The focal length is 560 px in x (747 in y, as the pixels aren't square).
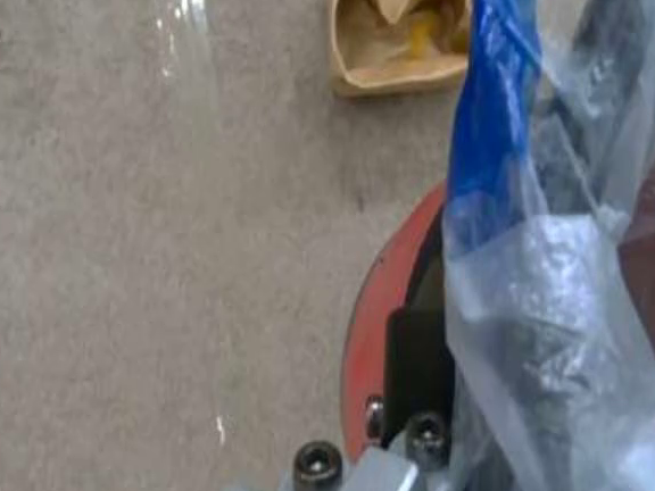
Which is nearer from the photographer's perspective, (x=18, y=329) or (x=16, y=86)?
(x=18, y=329)

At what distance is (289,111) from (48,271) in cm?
20.7

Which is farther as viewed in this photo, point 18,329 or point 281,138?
point 281,138

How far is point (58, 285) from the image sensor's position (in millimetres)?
438

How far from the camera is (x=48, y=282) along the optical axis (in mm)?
437

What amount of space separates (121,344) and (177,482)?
87 mm

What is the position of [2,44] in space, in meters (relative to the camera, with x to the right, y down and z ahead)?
(-0.249, -0.116, 0.480)

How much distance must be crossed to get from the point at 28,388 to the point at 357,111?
300mm

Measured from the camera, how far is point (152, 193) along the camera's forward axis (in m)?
0.463

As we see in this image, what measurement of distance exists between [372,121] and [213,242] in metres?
0.161

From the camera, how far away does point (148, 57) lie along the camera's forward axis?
0.492 meters

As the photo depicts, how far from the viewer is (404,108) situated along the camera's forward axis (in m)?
0.511

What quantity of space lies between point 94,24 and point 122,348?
0.205m

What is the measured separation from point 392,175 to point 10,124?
29.8 centimetres

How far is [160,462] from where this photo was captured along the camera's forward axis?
16.29 inches

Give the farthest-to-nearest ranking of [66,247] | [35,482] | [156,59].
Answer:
[156,59], [66,247], [35,482]

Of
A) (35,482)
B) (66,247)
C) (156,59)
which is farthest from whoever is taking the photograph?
(156,59)

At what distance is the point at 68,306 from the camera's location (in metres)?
0.435

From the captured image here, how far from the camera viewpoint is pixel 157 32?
1.637 feet

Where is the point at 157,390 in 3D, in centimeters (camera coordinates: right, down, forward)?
(-12.3, 8.1, 42.6)

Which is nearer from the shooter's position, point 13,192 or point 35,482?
point 35,482

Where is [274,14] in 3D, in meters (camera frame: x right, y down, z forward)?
(-0.044, -0.154, 0.518)

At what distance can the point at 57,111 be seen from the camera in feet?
1.546
